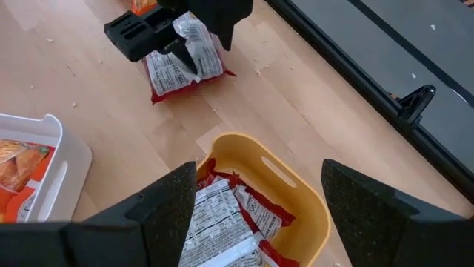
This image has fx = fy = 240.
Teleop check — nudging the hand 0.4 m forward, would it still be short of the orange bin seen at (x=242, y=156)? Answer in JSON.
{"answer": false}
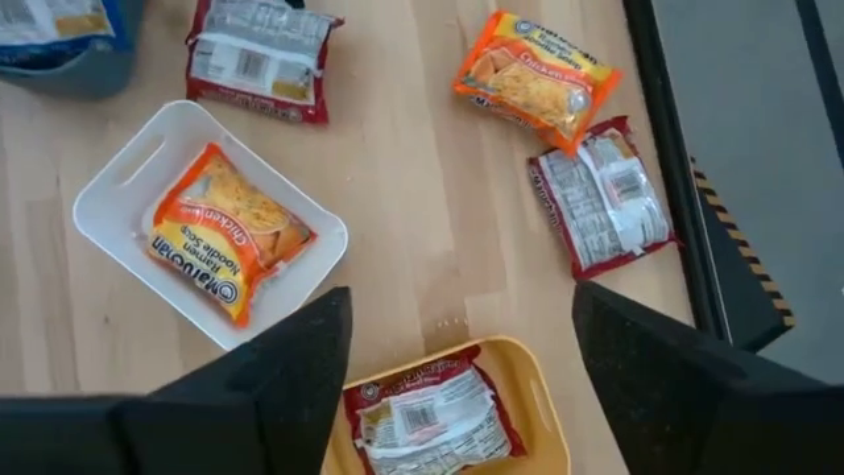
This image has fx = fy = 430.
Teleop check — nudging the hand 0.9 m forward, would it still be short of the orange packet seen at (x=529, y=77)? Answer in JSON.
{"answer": false}
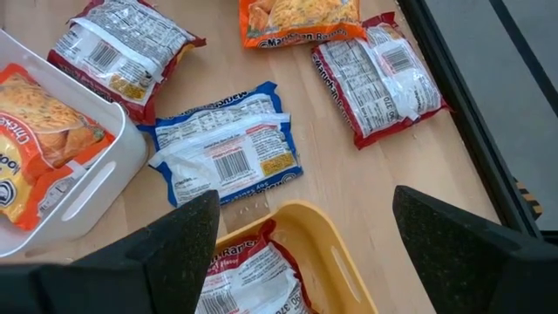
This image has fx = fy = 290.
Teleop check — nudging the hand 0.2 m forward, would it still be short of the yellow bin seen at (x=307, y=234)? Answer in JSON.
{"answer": false}
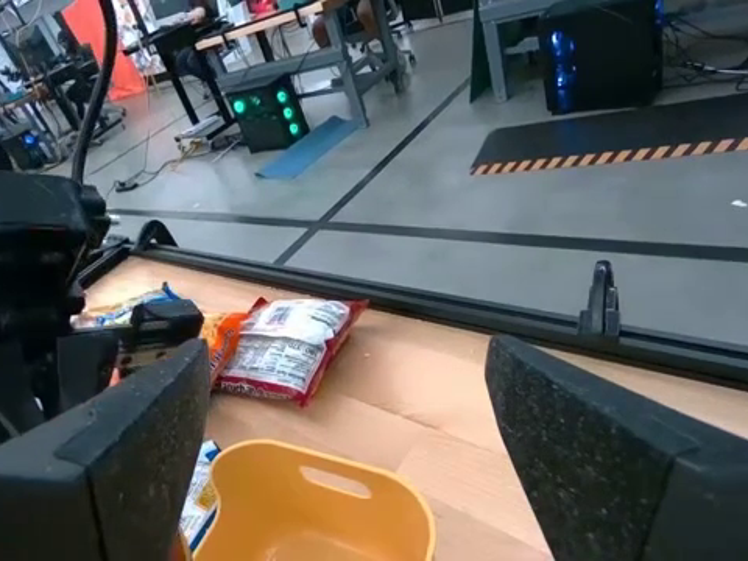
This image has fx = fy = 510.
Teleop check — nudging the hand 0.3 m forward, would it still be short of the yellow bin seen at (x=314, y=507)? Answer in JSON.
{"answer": false}
